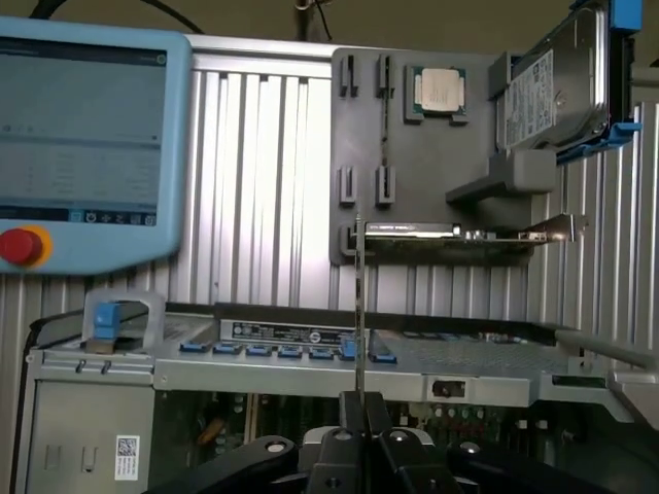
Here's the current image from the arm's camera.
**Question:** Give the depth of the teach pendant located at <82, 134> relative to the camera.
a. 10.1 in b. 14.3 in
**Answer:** b

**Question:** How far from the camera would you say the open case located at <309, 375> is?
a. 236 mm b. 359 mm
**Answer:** a

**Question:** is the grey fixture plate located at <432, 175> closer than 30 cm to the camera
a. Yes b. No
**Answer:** b

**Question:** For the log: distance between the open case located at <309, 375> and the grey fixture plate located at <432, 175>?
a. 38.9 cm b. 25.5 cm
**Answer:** b

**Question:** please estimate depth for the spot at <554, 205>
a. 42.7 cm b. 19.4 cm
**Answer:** a

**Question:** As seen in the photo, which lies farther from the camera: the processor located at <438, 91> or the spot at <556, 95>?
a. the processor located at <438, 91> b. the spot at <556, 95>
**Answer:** a

